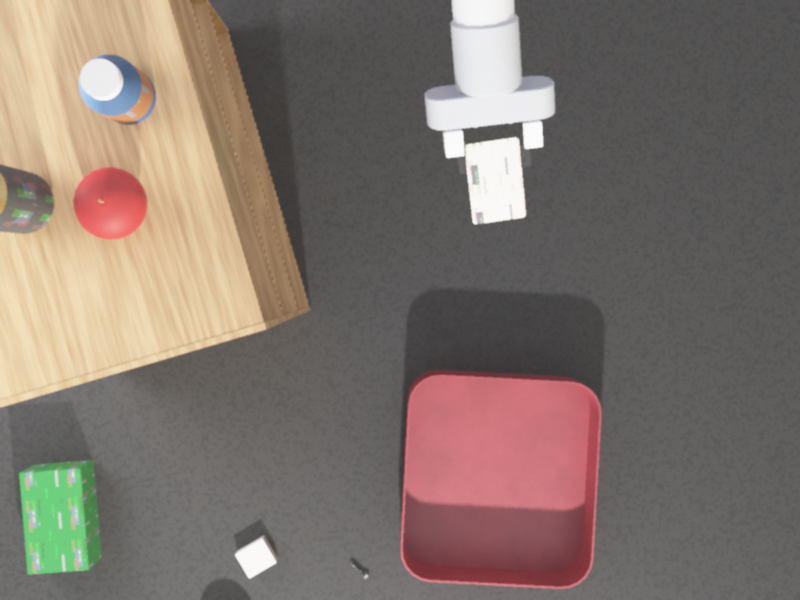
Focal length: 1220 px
Using depth, how far is the block near (256, 556) from the bin near (500, 479)?
(A) 0.62 m
(B) 1.17 m
(C) 0.33 m
-> C
How much is the distance from the point at (165, 354) to the box near (60, 517)?
(A) 0.56 m
(B) 1.04 m
-> A
Kindly provide the distance between the point at (486, 112) and the card near (495, 180).
(A) 0.08 m
(B) 0.05 m
-> A
